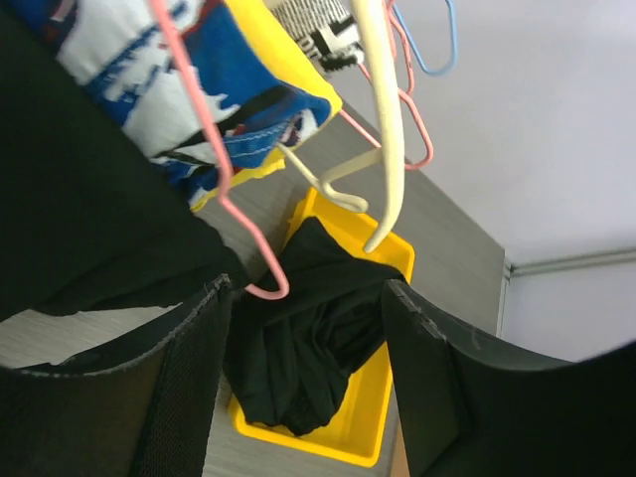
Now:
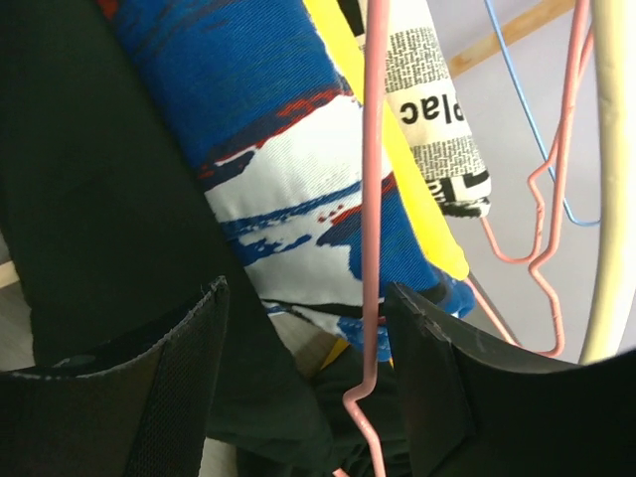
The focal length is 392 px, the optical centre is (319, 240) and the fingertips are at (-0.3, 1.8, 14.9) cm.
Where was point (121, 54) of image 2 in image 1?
out of view
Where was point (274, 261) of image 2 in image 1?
[142, 107]
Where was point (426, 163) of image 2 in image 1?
[293, 19]
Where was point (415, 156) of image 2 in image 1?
[280, 14]
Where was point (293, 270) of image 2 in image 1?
[159, 109]
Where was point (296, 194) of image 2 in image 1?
[131, 25]
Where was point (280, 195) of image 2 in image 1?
[118, 31]
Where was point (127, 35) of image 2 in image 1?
out of view
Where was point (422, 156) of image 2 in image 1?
[287, 13]
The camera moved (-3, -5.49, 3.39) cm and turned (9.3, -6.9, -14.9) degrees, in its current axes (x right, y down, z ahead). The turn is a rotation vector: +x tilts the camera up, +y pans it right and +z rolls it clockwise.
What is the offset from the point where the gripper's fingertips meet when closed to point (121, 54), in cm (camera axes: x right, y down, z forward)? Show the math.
In image 1: out of view, so can't triangulate
Estimated depth ≈ 15.7 cm
Right of the camera ≈ -8.0 cm
Down from the camera ≈ -7.6 cm
Offset = (right, down, depth) − fingertips = (-8.0, -7.6, 15.7) − (-0.3, 1.8, 14.9) = (-7.7, -9.4, 0.8) cm
Would the fingertips close on that exact spot? no
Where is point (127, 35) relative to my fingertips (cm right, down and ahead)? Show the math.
In image 1: out of view, so can't triangulate
Estimated depth ≈ 15.4 cm
Right of the camera ≈ -7.6 cm
Down from the camera ≈ -8.2 cm
Offset = (right, down, depth) − fingertips = (-7.6, -8.2, 15.4) − (-0.3, 1.8, 14.9) = (-7.3, -10.0, 0.5) cm
Would the fingertips close on that exact spot? no
